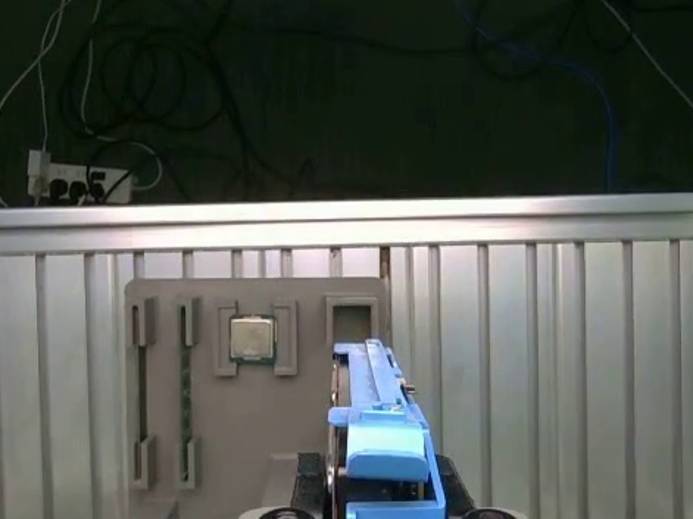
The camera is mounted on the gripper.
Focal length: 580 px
Along the camera's viewing axis, the grey fixture tray at (205, 396) is 465 mm out.
Looking through the camera, the surface at (236, 158) is about 1291 mm away.
For the processor chip at (253, 335) versus the surface at (484, 144), closer to the camera is the processor chip at (253, 335).
From where the picture was taken, the surface at (596, 140) is about 1307 mm away.
Between the surface at (415, 252) and the surface at (623, 50), the one closer to the camera is the surface at (415, 252).
The ribbed metal table at (611, 381) is at a depth of 479 mm.
The distance from the camera to the surface at (548, 428) is 479 mm.
The scene depth at the surface at (146, 249) is 471 mm.
